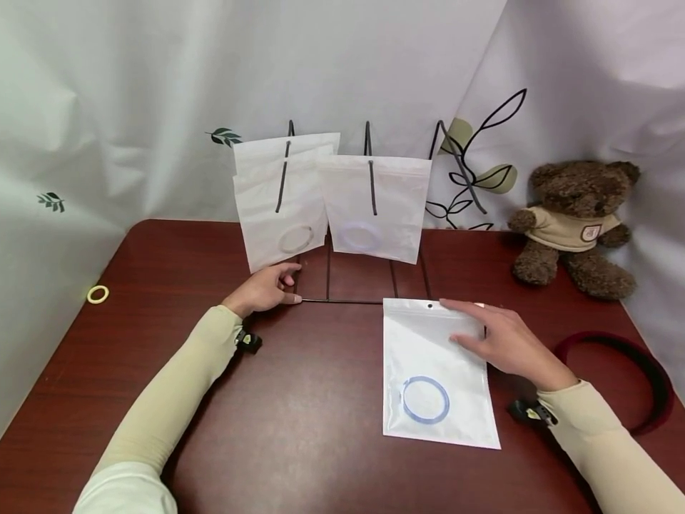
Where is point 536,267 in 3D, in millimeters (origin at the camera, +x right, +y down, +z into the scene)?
(346, 21, 619)

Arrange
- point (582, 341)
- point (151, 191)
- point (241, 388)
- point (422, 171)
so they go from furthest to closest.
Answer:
point (151, 191) > point (582, 341) > point (241, 388) > point (422, 171)

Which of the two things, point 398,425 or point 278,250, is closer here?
point 398,425

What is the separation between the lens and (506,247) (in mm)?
745

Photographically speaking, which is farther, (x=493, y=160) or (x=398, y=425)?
(x=493, y=160)

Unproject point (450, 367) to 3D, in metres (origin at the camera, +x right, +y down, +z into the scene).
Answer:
(0.170, 0.194, 0.535)

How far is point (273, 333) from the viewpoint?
575 millimetres

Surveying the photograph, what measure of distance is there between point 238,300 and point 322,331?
0.543ft

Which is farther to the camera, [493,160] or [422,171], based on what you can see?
[493,160]

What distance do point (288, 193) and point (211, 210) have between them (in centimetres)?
31.5

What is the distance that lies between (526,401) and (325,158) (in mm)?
483

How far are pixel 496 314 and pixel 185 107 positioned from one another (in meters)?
0.577

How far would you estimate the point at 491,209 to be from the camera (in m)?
0.719

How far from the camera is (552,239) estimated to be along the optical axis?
2.172 ft

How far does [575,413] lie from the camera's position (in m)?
0.418

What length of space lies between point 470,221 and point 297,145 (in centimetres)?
45.1

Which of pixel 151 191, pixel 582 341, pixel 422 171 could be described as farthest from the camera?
pixel 151 191

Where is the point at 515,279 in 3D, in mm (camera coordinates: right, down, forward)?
(332, 49, 662)

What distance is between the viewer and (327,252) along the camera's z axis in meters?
0.693

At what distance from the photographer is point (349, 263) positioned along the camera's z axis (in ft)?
2.234

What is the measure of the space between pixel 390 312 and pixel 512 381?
0.208 meters

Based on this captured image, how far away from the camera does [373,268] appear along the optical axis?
67.6cm

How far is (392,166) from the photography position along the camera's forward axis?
456 millimetres
